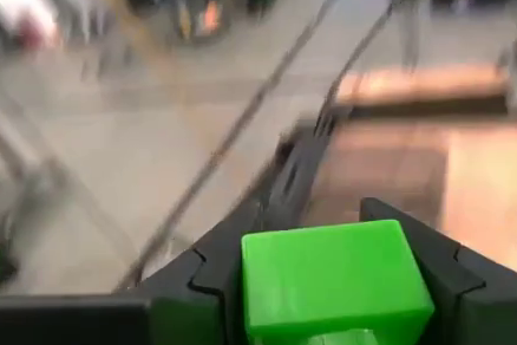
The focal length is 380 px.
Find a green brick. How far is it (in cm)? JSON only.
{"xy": [332, 284], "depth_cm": 6.5}
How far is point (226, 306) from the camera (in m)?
0.062
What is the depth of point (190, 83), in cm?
346.4
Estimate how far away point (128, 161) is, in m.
2.658
